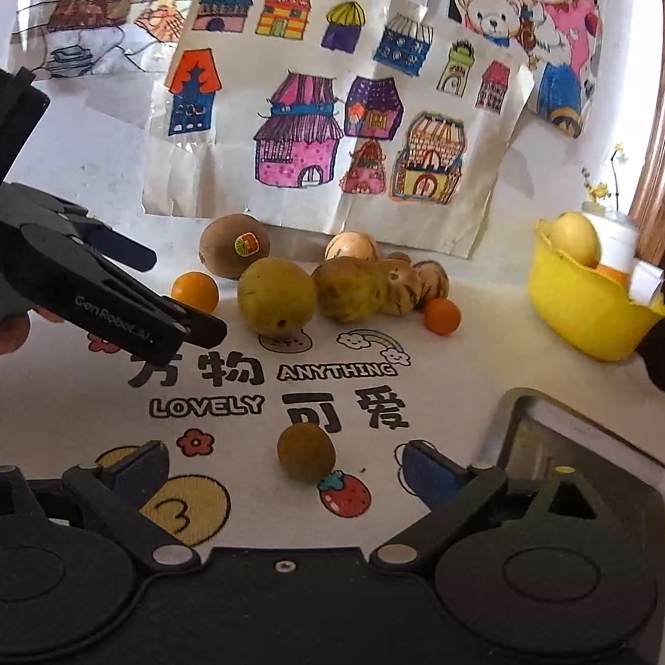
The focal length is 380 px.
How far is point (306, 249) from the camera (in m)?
0.392
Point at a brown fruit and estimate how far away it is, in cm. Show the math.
Location: (234, 241)
Edges: (204, 265), (260, 223)
Size in pixels = sqrt((260 - 204)^2 + (265 - 223)^2) = 70 px
Physical size: about 6.2 cm
Distance from the camera = focal length * physical size / size in pixels = 380 * 6.2 / 70 = 33.7 cm
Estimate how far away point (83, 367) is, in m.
0.245
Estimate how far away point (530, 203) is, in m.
0.405
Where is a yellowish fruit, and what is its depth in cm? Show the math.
Location: (276, 294)
Edges: (276, 258), (276, 338)
Size in pixels = 338 - 258 = 80 px
Physical size: about 5.8 cm
Distance from the camera = focal length * physical size / size in pixels = 380 * 5.8 / 80 = 27.6 cm
